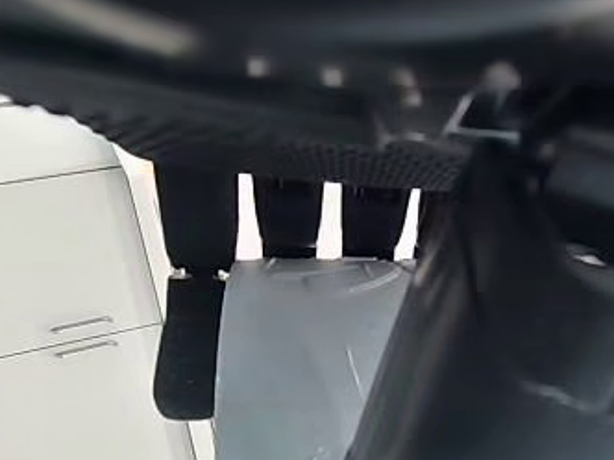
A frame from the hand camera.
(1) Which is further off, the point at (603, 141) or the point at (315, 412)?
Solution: The point at (315, 412)
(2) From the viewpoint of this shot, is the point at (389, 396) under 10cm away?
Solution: Yes
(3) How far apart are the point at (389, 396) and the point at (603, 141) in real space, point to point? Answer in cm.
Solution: About 3.4cm
